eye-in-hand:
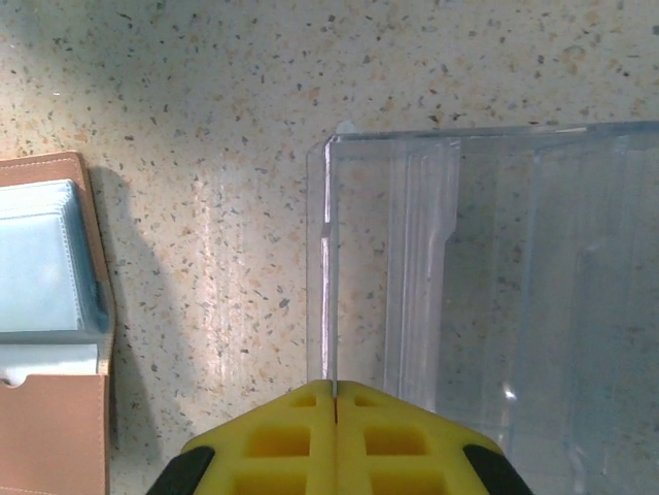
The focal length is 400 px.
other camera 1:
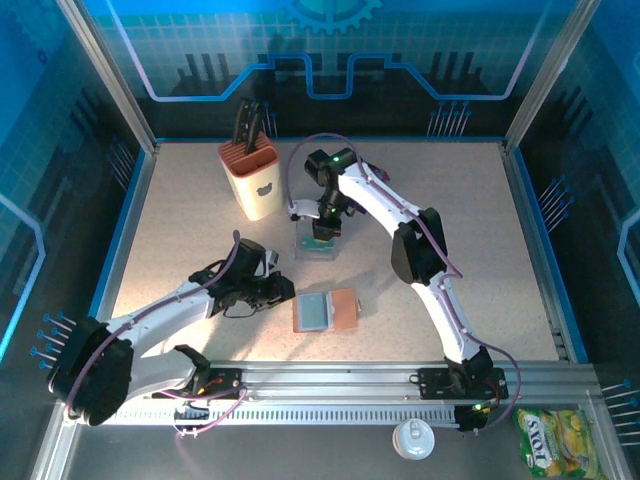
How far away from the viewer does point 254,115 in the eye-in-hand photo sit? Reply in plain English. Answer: Point 254,115 in the eye-in-hand photo lies at roughly 15.8 cm from the camera.
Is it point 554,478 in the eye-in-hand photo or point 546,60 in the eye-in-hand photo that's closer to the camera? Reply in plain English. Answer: Out of point 554,478 in the eye-in-hand photo and point 546,60 in the eye-in-hand photo, closest to the camera is point 546,60 in the eye-in-hand photo.
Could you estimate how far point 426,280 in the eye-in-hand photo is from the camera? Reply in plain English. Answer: The camera sees point 426,280 in the eye-in-hand photo at a depth of 15.2 cm.
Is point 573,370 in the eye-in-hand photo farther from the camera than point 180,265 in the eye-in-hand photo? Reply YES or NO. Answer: NO.
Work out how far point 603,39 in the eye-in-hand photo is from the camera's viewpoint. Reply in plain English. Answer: Looking through the camera, point 603,39 in the eye-in-hand photo is about 12.8 cm away.
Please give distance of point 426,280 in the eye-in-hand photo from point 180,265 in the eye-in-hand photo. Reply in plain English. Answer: A straight line from point 426,280 in the eye-in-hand photo to point 180,265 in the eye-in-hand photo would be 10.5 cm long.
